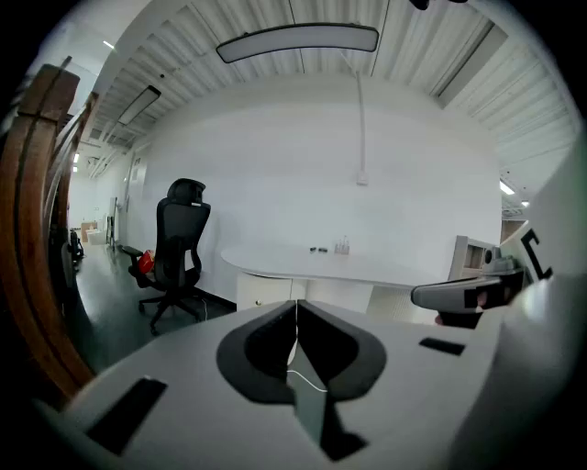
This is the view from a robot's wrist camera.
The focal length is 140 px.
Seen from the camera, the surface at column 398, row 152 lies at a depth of 86.1 centimeters.
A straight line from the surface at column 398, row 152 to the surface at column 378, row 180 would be 33.0 centimeters long.
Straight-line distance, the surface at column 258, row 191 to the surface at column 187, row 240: 68.2 centimeters.
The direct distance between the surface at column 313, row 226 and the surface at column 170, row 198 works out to 96.1 centimeters.
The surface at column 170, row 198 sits 64.0 centimeters from the camera.
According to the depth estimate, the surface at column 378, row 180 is 91.0 centimeters from the camera.
